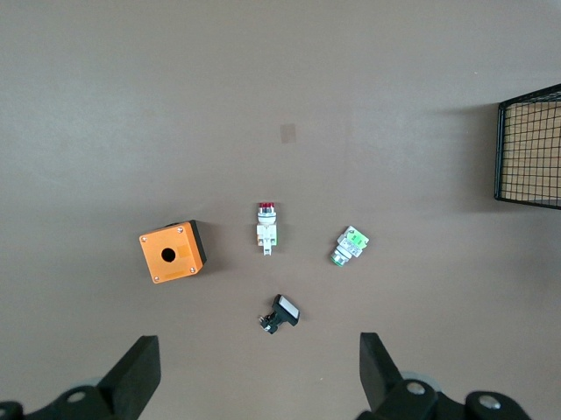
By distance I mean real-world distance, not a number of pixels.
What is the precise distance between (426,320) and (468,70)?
1.373 ft

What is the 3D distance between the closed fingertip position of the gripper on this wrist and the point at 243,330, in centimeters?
45.4

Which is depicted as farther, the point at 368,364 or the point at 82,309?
the point at 82,309

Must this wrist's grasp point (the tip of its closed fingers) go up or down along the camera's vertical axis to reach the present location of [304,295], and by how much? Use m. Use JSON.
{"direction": "down", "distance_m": 0.078}

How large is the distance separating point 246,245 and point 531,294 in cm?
49.7

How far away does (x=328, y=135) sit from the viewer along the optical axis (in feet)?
1.784

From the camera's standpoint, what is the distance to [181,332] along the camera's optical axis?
1.942 ft

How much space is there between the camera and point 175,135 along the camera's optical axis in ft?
1.785

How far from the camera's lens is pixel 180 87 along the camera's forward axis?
21.00 inches

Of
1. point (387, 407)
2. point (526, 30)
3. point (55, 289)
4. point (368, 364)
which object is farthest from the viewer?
point (55, 289)

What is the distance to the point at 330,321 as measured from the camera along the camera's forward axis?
58.8 centimetres

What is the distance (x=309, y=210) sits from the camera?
56.1cm

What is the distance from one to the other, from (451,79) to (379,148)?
15.4 cm

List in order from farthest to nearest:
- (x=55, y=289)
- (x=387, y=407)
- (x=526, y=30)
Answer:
(x=55, y=289), (x=526, y=30), (x=387, y=407)

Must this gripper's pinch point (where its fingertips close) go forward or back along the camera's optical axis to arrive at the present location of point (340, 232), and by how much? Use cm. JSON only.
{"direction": "forward", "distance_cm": 40.2}

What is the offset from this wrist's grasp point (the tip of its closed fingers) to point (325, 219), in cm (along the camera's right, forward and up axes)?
(8.0, 39.9, 5.3)

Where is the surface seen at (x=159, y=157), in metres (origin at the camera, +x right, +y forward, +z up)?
(-0.201, 0.549, 0.091)

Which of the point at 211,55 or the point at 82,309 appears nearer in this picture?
the point at 211,55

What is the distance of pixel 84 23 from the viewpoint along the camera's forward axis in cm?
52.0

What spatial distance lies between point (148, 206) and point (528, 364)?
0.716 meters

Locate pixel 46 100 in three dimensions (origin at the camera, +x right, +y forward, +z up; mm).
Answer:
(-377, 536, 181)

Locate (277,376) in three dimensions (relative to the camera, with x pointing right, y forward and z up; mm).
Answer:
(-11, 604, -291)

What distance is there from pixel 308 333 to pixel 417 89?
44.3cm

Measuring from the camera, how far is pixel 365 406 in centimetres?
61.2

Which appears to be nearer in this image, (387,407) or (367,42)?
(387,407)

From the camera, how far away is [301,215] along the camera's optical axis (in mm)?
562

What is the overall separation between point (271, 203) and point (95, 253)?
1.016ft
